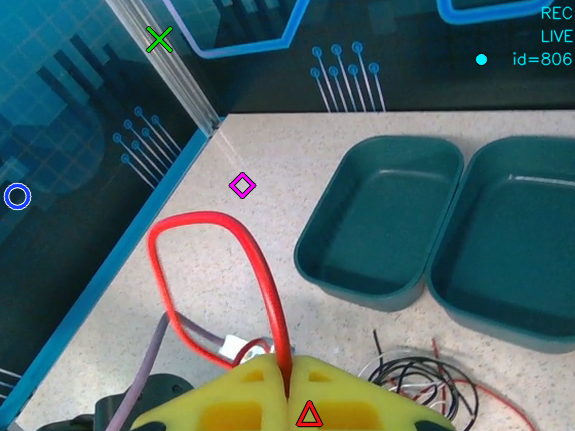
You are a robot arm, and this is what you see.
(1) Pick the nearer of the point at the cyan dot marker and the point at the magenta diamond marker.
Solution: the point at the cyan dot marker
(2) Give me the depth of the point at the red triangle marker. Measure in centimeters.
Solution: about 6.5 cm
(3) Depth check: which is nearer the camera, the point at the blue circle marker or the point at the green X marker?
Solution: the point at the blue circle marker
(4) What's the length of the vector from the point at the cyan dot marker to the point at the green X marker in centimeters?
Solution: about 59.1 cm
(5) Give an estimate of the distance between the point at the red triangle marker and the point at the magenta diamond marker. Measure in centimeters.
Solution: about 68.9 cm
